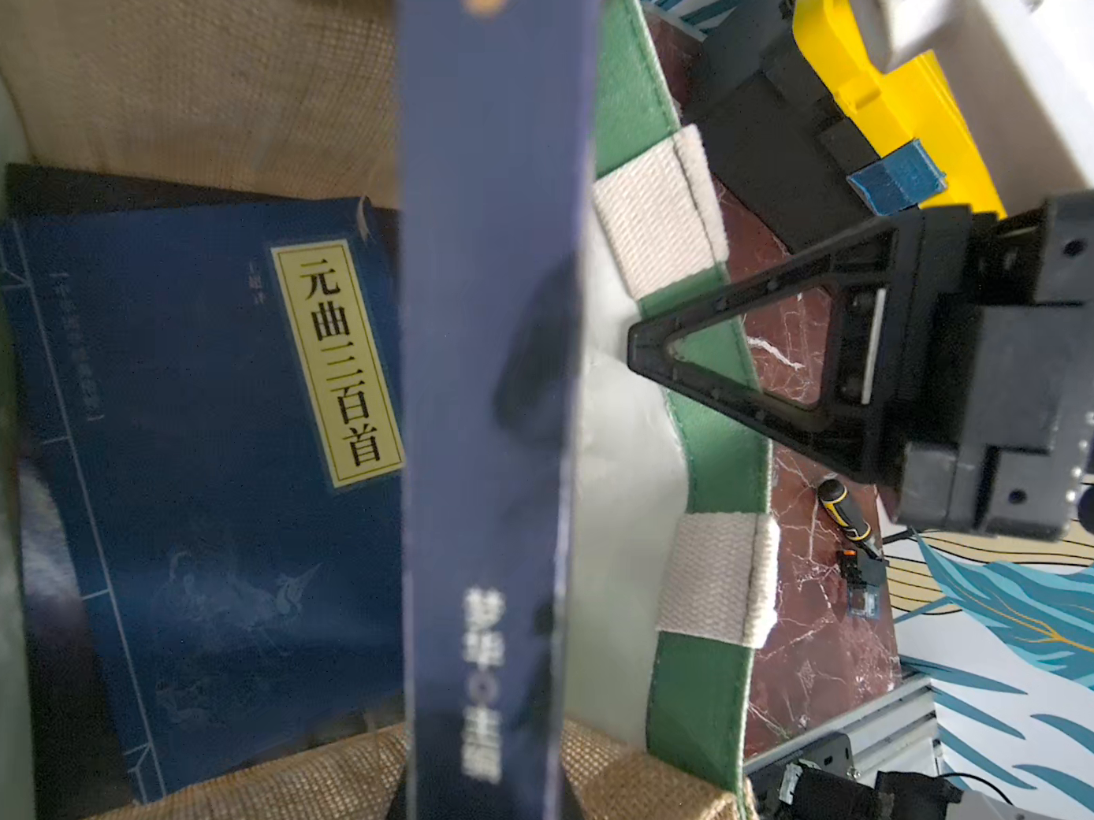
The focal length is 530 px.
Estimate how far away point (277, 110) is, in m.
0.169
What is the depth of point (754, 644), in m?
0.154
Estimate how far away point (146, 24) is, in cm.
13.4
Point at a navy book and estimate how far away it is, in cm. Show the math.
Position in the image: (207, 325)
Opposite edges: (179, 209), (289, 740)
Size in pixels = √((289 - 179)² + (740 - 209)²) = 542 px
Actual size ≈ 18.1 cm
Distance = focal length × actual size / size in pixels = 530 × 18.1 / 542 = 17.7 cm
